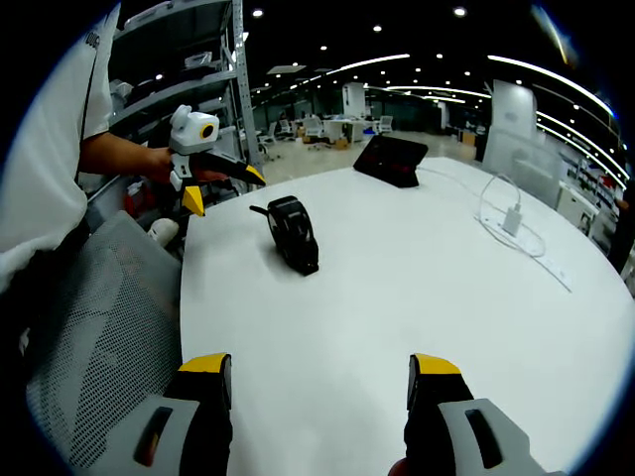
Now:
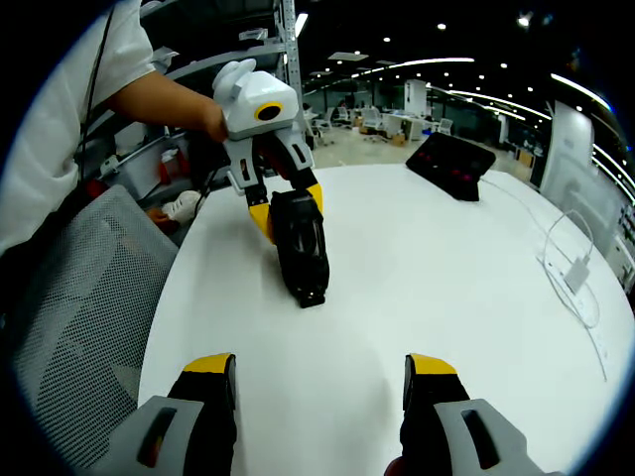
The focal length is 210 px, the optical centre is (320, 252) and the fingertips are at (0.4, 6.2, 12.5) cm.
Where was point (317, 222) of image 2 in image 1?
[305, 214]
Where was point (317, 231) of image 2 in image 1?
[306, 219]
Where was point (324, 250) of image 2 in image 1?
[312, 234]
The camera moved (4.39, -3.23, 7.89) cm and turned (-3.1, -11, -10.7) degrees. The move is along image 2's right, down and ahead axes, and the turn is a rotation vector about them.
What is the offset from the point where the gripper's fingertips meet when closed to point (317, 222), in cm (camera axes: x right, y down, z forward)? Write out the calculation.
Same point in image 1: (305, 214)
Lens distortion: small
Without the rotation = (305, 214) rotated by (3.1, 11, 10.7) degrees = (354, 203)
Disparity in x = 354 - 317 = 37 px
Pixels from centre = 354 - 320 = 34 px
Depth = (focal length * move right - pixels from centre * move ahead) / disparity = (210 * 4.39 - 34 * 7.89) / 37 = (921.9 - 268.26) / 37 = 653.64 / 37 = 17.7 cm
Right of the camera = (x - centre x) * depth / focal length = (317 - 320) * 17.7 / 210 = -0.3 cm
Down from the camera = (y - centre y) * depth / focal length = (222 - 252) * 17.7 / 210 = -2.5 cm
Offset = (right, down, depth) - fingertips = (-0.3, -2.5, 17.7) - (0.4, 6.2, 12.5) = (-0.7, -8.7, 5.2) cm
Between the fingers? no
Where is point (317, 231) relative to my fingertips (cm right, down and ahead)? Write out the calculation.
Same point in image 1: (306, 219)
Lens distortion: small
Without the rotation = (306, 219) rotated by (3.1, 11, 10.7) degrees = (354, 209)
Disparity in x = 354 - 317 = 37 px
Pixels from centre = 354 - 320 = 34 px
Depth = (focal length * move right - pixels from centre * move ahead) / disparity = (210 * 4.39 - 34 * 7.89) / 37 = (921.9 - 268.26) / 37 = 653.64 / 37 = 17.7 cm
Right of the camera = (x - centre x) * depth / focal length = (317 - 320) * 17.7 / 210 = -0.3 cm
Down from the camera = (y - centre y) * depth / focal length = (231 - 252) * 17.7 / 210 = -1.8 cm
Offset = (right, down, depth) - fingertips = (-0.3, -1.8, 17.7) - (0.4, 6.2, 12.5) = (-0.7, -8.0, 5.2) cm
Between the fingers? no
